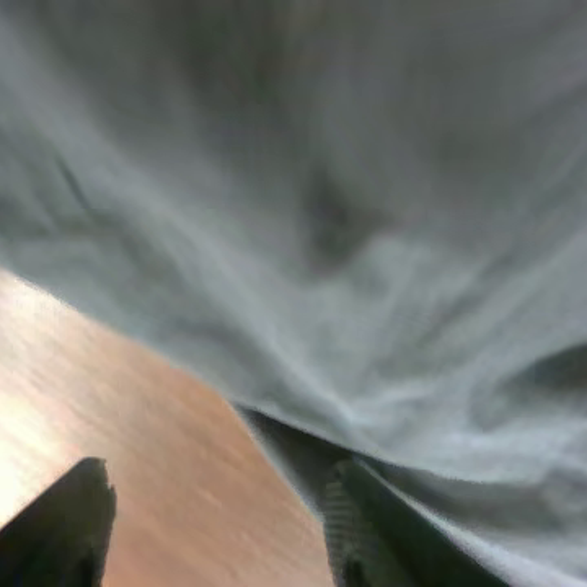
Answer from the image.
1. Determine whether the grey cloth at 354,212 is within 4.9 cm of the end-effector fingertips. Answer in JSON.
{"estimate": false}
